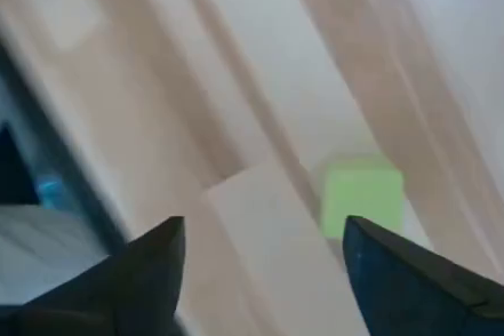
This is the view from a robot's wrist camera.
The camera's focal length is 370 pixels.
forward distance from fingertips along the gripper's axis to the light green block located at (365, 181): 5.8 centimeters.
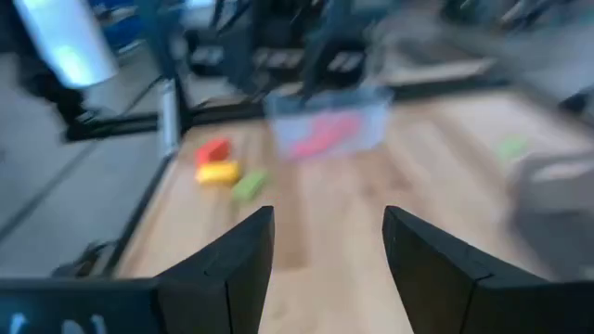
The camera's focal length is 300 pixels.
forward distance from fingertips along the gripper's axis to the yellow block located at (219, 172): 34.5 centimeters.
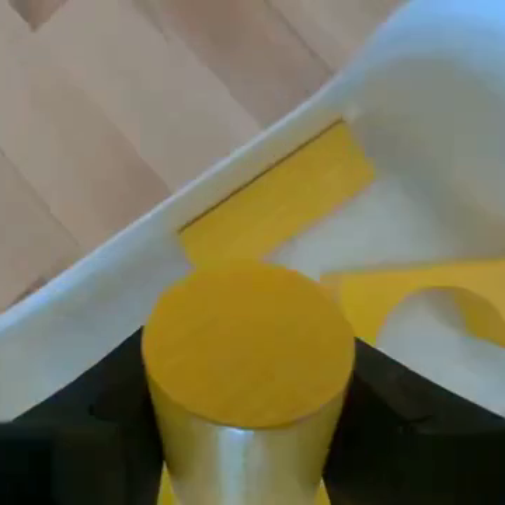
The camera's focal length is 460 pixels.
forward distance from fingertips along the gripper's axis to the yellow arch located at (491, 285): 4.7 centimeters.
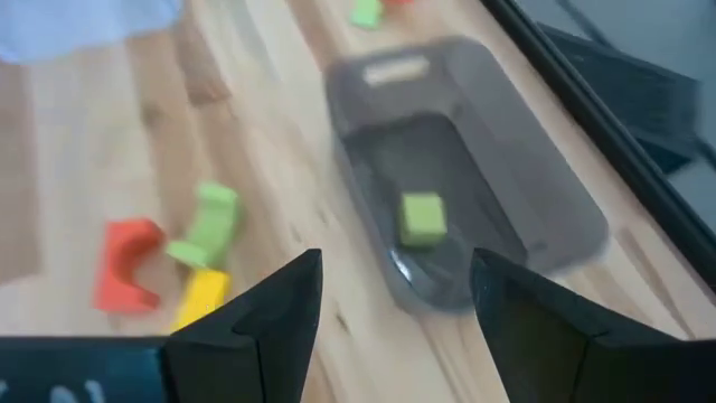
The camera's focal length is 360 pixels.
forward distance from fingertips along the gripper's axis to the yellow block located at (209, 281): 12.1 centimeters.
